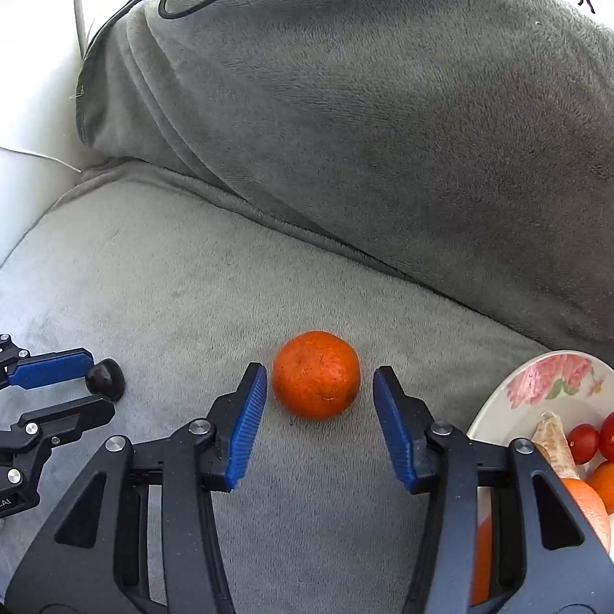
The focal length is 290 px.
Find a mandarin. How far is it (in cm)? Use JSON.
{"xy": [316, 374], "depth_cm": 11.6}
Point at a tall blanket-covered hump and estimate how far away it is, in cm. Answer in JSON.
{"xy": [410, 141], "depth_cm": 10.8}
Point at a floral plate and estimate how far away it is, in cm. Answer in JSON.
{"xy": [547, 383], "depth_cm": 11.6}
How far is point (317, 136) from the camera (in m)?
0.13
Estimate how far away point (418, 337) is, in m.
0.16
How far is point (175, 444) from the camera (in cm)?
6.7
